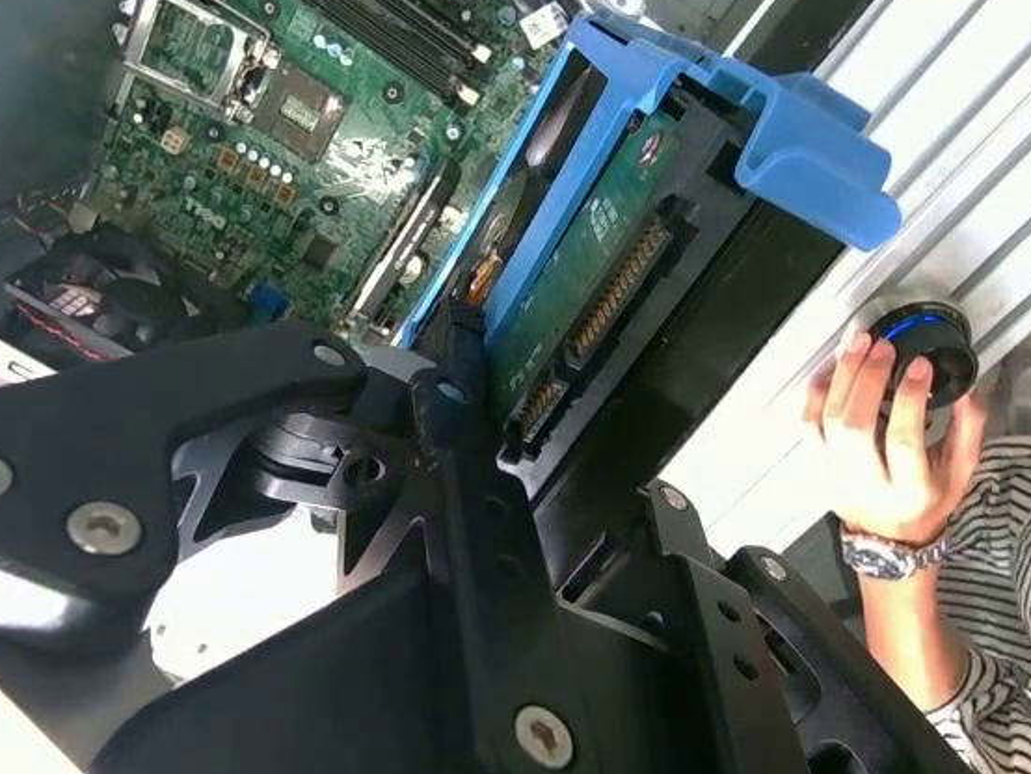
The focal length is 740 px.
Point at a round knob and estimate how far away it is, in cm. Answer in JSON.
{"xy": [927, 337], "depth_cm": 42.5}
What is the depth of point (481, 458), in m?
0.099
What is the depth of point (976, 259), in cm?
44.4
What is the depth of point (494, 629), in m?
0.072
